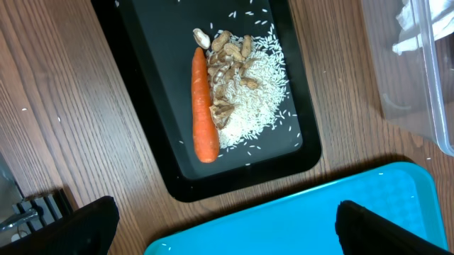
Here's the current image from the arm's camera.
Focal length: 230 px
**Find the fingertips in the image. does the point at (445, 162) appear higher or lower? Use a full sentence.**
The point at (445, 162) is higher in the image.

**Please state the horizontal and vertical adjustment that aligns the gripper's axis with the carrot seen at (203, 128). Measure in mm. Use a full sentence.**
Aligning the claw with the carrot seen at (203, 128) in gripper coordinates takes 28 mm left and 46 mm down.

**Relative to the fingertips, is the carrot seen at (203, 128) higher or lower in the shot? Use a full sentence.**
The carrot seen at (203, 128) is higher in the shot.

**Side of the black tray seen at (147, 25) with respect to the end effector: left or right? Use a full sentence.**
Measured against the claw, the black tray seen at (147, 25) lies left.

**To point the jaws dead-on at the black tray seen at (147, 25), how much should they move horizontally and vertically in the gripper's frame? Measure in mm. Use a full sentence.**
The in-plane displacement from the gripper axis to the black tray seen at (147, 25) amounts to 95 mm left and 62 mm up.

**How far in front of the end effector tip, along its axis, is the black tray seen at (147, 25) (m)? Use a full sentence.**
The fingertips would draw level with the black tray seen at (147, 25) after a forward move of 0.223 m.

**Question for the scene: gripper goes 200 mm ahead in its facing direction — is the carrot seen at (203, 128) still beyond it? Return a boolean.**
False

